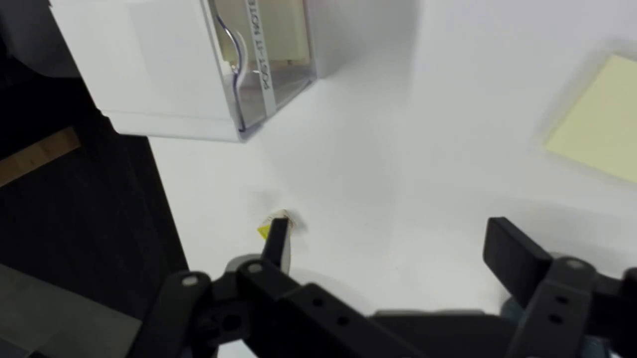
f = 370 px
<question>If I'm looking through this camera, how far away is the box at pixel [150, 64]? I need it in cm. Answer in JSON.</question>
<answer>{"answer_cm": 21.9}</answer>
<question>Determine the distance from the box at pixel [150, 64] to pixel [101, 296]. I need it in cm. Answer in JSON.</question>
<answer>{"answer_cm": 300.4}</answer>
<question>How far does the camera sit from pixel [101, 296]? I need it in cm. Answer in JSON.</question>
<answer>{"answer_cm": 266.1}</answer>
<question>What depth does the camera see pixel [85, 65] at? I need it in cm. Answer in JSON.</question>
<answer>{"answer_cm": 23.6}</answer>
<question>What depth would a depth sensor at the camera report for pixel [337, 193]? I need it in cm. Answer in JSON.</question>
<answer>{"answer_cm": 39.6}</answer>
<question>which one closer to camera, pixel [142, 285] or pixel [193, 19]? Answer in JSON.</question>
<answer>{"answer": "pixel [193, 19]"}</answer>
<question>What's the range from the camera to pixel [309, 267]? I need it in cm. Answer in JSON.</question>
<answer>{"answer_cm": 48.3}</answer>
